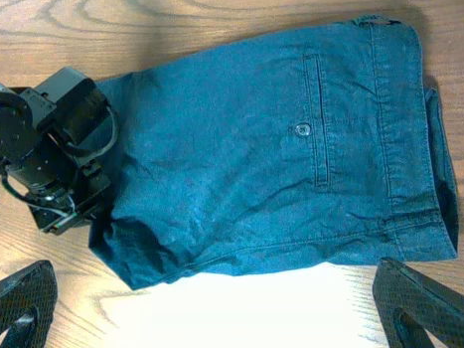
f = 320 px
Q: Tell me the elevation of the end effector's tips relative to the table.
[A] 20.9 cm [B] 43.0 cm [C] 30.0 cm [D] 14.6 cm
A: C
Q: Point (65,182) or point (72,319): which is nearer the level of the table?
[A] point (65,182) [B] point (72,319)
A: B
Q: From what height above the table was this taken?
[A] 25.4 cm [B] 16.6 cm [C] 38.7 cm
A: C
